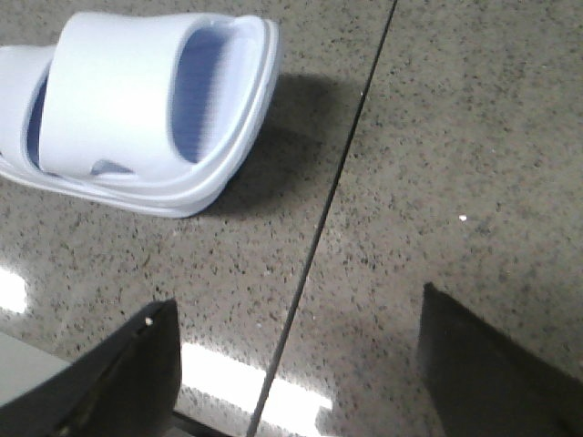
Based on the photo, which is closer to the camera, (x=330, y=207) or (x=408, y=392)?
(x=408, y=392)

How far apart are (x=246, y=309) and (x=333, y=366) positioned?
0.059 m

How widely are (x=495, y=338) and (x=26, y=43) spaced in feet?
1.455

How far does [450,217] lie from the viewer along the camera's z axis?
0.246 m

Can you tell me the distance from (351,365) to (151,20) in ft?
0.656

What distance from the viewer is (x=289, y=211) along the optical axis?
0.273 metres

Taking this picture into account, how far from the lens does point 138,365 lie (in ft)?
0.295

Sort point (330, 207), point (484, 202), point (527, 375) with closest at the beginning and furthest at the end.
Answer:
point (527, 375)
point (484, 202)
point (330, 207)

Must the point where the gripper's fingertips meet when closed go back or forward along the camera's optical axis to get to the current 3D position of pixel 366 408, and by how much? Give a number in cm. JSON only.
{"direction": "forward", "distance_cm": 10.8}

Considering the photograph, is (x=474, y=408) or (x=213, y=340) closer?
(x=474, y=408)

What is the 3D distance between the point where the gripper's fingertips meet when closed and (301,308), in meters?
0.136

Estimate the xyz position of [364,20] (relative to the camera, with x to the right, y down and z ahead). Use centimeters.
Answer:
(5.2, -12.8, 30.8)

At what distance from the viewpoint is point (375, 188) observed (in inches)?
10.36

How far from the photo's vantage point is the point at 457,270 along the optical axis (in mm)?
236

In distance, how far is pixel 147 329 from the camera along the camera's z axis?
96 millimetres

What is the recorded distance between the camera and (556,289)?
0.221 meters

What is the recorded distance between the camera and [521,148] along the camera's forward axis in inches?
9.81

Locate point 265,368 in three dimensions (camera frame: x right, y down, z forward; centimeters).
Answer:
(-1.3, 8.7, 24.4)

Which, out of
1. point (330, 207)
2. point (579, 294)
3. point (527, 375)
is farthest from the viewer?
point (330, 207)

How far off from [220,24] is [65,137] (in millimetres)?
93

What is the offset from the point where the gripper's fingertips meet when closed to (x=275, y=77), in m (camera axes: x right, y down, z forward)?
(-0.009, -0.093, 0.094)

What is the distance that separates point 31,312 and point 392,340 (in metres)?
0.230

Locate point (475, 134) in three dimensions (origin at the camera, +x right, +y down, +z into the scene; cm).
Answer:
(10.7, -4.2, 25.9)

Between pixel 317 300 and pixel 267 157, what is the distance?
99 mm

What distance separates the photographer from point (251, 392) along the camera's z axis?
242 millimetres

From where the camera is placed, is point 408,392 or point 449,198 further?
point 449,198

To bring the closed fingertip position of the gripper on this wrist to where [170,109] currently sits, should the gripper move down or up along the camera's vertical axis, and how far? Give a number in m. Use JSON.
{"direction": "up", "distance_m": 0.077}
